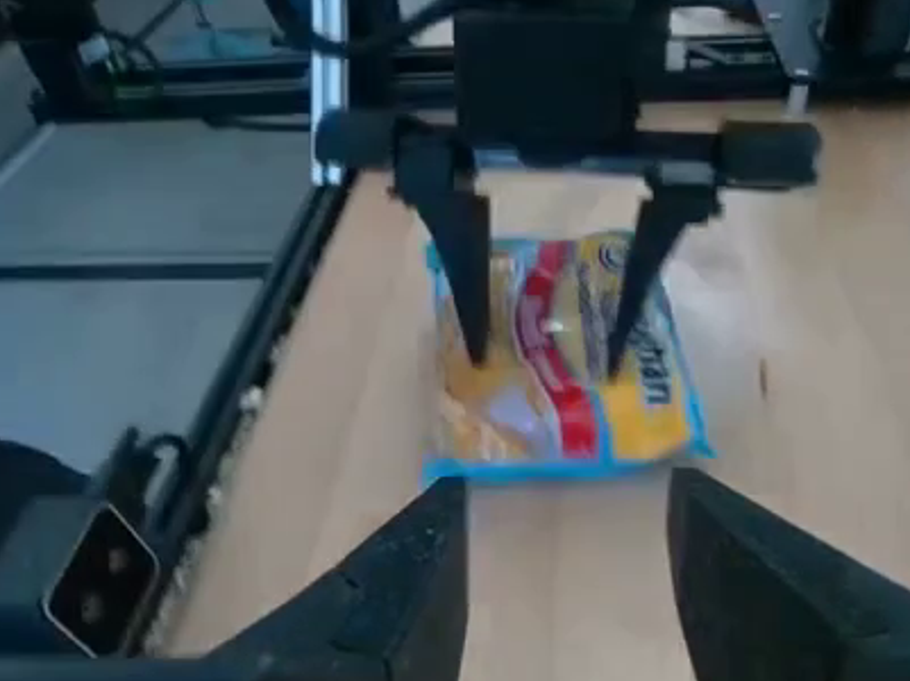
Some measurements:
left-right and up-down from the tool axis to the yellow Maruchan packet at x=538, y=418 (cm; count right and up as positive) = 0.9, -6.0
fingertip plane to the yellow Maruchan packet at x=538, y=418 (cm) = 18.6
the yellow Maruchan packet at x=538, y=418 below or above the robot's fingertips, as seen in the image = above
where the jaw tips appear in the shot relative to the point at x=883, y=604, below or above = above
